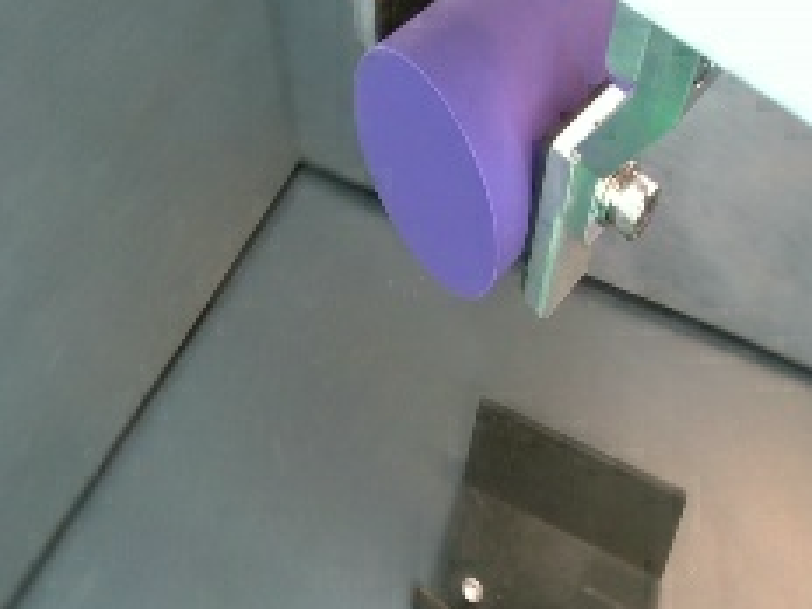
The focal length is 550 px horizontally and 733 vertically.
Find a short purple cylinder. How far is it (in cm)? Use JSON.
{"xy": [456, 106], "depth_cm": 11.5}
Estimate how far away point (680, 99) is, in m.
0.093
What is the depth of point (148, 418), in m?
0.353
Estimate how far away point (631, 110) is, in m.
0.100
